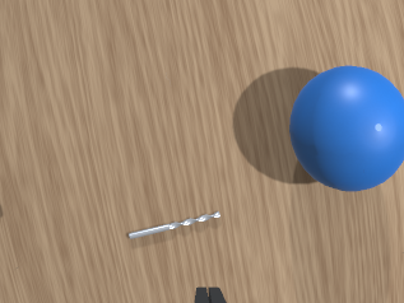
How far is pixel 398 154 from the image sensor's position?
0.194 metres

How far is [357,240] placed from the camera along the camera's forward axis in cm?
25.7

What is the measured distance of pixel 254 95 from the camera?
25.0 cm

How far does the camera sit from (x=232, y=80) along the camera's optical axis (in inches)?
9.79

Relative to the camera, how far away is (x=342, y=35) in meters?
0.252

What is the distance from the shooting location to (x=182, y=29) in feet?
0.807

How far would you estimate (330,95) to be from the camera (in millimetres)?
196

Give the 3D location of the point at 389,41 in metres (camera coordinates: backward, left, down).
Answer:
(-0.254, -0.122, -0.072)

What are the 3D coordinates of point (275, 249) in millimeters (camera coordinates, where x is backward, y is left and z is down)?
(-253, -46, 60)

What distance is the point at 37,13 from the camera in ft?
0.788
